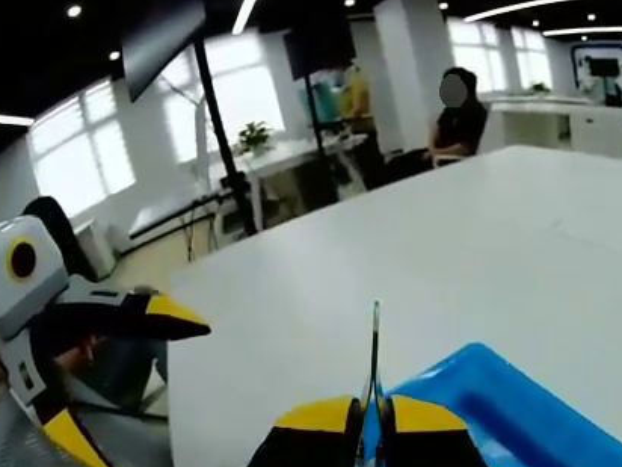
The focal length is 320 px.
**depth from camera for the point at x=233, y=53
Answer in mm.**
Somewhere near 3743mm.

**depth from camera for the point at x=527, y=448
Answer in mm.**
Somewhere near 144mm.

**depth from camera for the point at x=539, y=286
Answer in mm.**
Somewhere near 298mm.

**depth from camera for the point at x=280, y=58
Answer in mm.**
Somewhere near 3941mm.

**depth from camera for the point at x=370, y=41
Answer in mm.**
Somewhere near 4142mm.

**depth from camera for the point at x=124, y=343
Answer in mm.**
Somewhere near 803mm.

